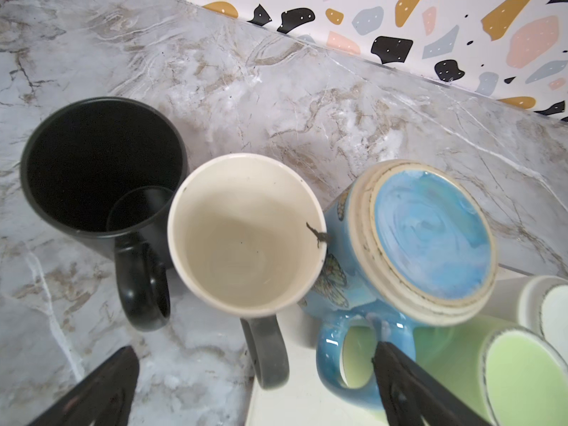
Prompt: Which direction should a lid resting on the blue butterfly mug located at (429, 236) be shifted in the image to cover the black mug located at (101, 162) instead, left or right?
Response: Left.

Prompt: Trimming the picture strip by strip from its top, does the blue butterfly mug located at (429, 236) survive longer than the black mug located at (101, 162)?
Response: Yes.

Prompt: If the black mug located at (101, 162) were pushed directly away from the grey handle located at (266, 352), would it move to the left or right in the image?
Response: Left.

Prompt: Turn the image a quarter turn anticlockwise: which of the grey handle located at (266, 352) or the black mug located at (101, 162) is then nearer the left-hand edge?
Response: The black mug.

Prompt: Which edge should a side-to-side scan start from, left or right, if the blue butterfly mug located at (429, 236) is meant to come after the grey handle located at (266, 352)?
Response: Left.

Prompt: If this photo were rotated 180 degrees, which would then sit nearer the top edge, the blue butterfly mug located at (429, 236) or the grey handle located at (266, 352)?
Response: The grey handle.

